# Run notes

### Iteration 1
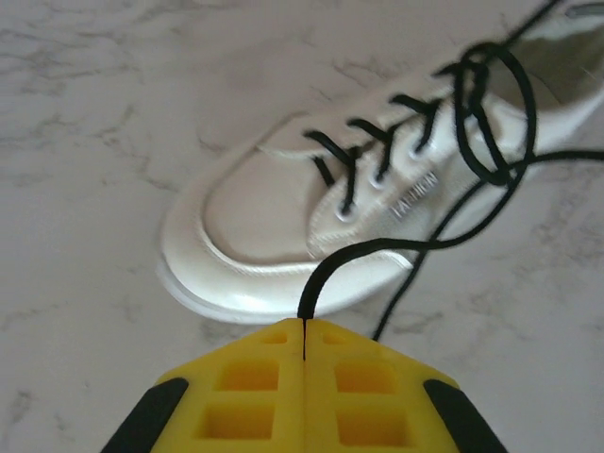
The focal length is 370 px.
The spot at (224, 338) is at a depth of 0.179 m.
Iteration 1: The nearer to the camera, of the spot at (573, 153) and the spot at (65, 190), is the spot at (65, 190).
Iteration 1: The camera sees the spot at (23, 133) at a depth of 0.198 m.

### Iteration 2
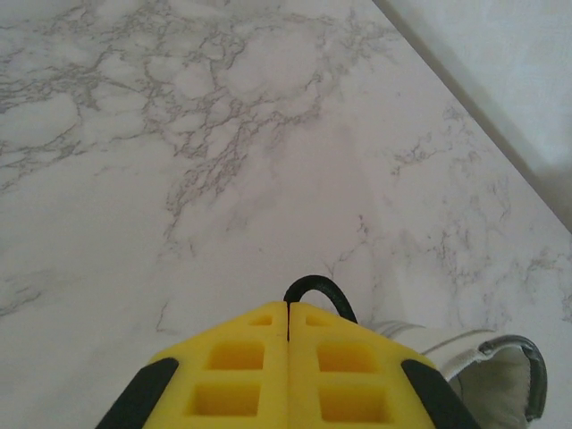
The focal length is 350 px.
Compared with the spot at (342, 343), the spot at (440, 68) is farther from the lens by 0.389 m.

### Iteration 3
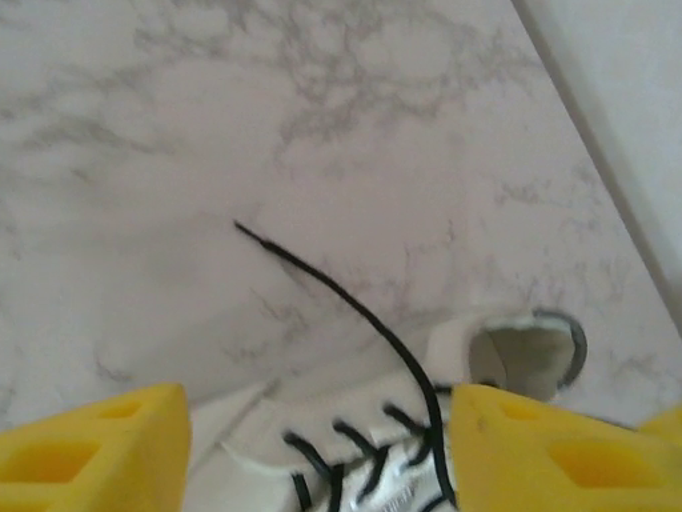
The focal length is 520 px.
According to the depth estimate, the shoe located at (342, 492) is 0.177 m from the camera.

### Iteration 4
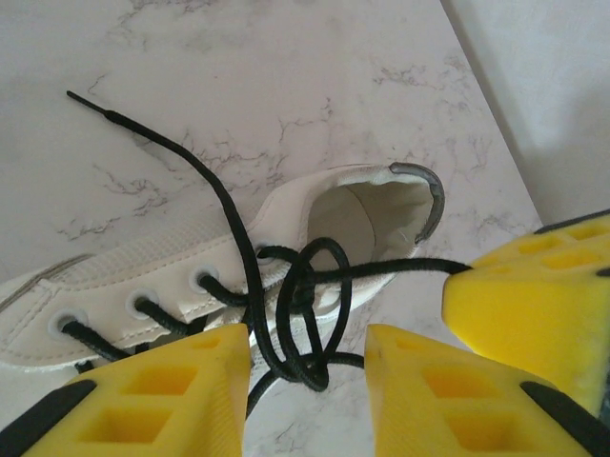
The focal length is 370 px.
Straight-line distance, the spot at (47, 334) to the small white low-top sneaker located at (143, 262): 0.031 m.
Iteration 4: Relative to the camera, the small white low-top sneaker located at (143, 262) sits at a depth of 0.115 m.
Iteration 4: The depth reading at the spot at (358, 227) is 0.218 m.
